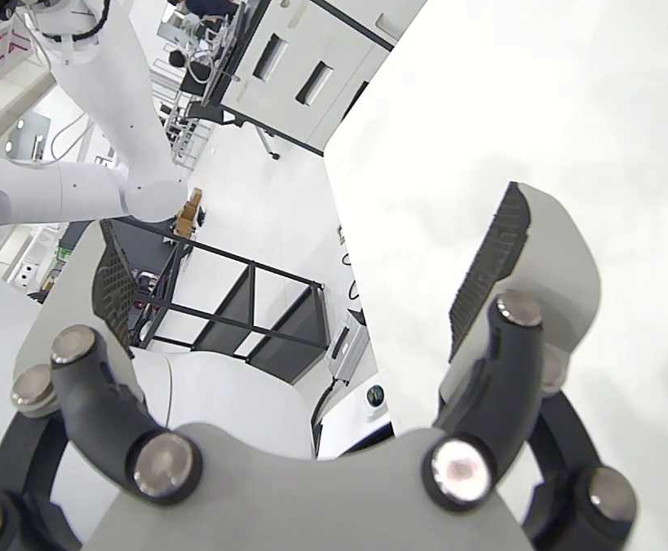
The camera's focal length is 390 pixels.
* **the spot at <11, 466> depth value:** 7.6 cm
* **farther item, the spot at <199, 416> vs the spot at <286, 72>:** the spot at <286, 72>
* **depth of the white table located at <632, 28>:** 30.1 cm
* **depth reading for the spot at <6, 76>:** 501.4 cm
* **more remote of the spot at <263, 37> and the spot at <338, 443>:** the spot at <338, 443>
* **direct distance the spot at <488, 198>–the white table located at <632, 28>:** 20.0 cm
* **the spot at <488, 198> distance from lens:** 40.2 cm
